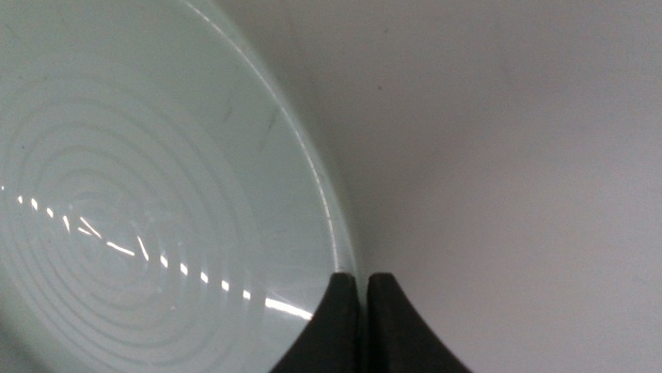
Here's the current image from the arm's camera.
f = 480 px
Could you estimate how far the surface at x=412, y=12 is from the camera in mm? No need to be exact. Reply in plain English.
Roughly 140 mm from the viewpoint.
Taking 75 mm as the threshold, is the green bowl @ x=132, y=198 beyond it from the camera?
yes
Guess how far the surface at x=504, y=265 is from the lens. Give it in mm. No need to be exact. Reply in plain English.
It's about 144 mm away.
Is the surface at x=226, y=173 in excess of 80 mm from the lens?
yes
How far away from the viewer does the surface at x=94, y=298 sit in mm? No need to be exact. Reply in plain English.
Its depth is about 166 mm.
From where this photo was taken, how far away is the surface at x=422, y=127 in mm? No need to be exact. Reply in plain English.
144 mm or so.
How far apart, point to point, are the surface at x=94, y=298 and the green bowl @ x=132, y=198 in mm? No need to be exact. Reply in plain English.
Just about 43 mm.
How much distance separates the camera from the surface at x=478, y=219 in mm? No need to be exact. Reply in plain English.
144 mm from the camera.
